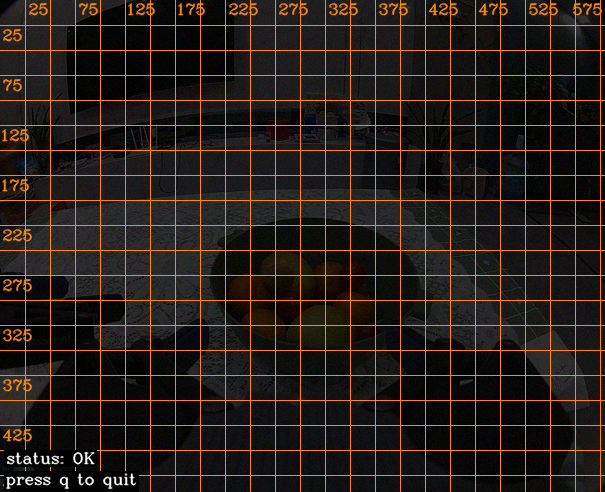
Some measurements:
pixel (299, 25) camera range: 1353 millimeters
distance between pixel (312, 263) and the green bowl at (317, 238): 32 millimeters
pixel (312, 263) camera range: 353 millimeters
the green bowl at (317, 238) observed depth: 348 millimeters
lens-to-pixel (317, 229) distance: 346 millimeters
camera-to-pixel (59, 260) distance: 396 millimeters
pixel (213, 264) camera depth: 263 millimeters
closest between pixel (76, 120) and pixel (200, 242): pixel (200, 242)
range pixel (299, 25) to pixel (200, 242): 1693 millimeters
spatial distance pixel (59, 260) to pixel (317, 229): 481 millimeters
